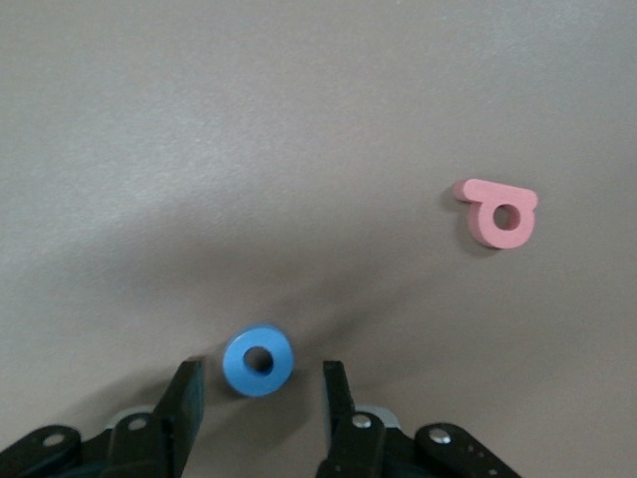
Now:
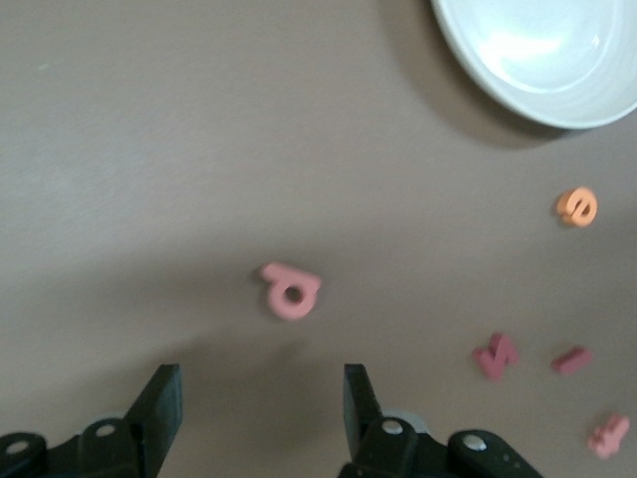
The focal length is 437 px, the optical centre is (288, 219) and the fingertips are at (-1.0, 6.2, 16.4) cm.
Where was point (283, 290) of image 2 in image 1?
[490, 212]
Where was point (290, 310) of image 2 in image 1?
[503, 237]
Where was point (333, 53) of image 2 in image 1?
out of view
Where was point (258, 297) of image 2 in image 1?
[458, 224]
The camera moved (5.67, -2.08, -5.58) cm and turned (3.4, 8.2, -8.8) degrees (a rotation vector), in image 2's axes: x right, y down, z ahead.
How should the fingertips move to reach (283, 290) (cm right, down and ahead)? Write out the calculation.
Same point in image 1: (490, 212)
Lens distortion: small
Without the rotation = (490, 212) rotated by (-3.4, -8.2, 8.8) degrees = (416, 262)
Disparity in x = 416 − 283 = 133 px
Pixels from centre = 416 − 288 = 128 px
Depth = (focal length × move right − pixels from centre × move ahead) / disparity = (437 × 5.67 − 128 × (-5.58)) / 133 = (2477.79 − (-714.24)) / 133 = 3192.03 / 133 = 24.0 cm
Right of the camera = (x − centre x) × depth / focal length = (283 − 288) × 24.0 / 437 = -0.3 cm
Down from the camera = (y − centre y) × depth / focal length = (290 − 219) × 24.0 / 437 = 3.9 cm
Offset = (right, down, depth) − fingertips = (-0.3, 3.9, 24.0) − (-1.0, 6.2, 16.4) = (0.7, -2.3, 7.6) cm
Between the fingers? no
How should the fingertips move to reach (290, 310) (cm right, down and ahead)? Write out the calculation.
Same point in image 1: (503, 237)
Lens distortion: small
Without the rotation = (503, 237) rotated by (-3.4, -8.2, 8.8) degrees = (424, 288)
Disparity in x = 424 − 290 = 134 px
Pixels from centre = 424 − 288 = 136 px
Depth = (focal length × move right − pixels from centre × move ahead) / disparity = (437 × 5.67 − 136 × (-5.58)) / 134 = (2477.79 − (-758.88)) / 134 = 3236.67 / 134 = 24.2 cm
Right of the camera = (x − centre x) × depth / focal length = (290 − 288) × 24.2 / 437 = 0.1 cm
Down from the camera = (y − centre y) × depth / focal length = (310 − 219) × 24.2 / 437 = 5.0 cm
Offset = (right, down, depth) − fingertips = (0.1, 5.0, 24.2) − (-1.0, 6.2, 16.4) = (1.1, -1.2, 7.8) cm
Between the fingers? no
